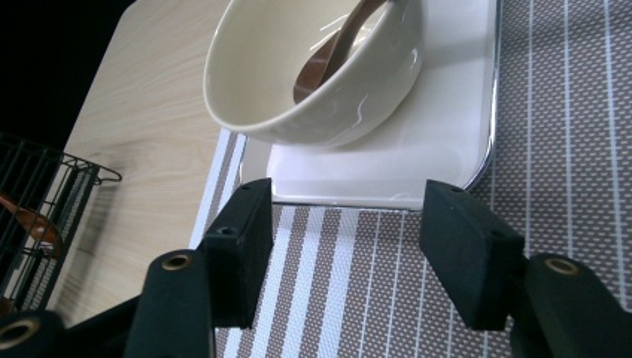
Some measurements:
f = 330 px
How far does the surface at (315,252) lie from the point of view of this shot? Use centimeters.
18.1

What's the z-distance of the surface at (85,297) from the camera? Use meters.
0.342

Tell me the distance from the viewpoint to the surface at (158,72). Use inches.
16.9

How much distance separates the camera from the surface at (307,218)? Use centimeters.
19.2

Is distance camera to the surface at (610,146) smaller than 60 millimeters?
no

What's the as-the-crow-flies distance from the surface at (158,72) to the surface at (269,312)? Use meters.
0.373

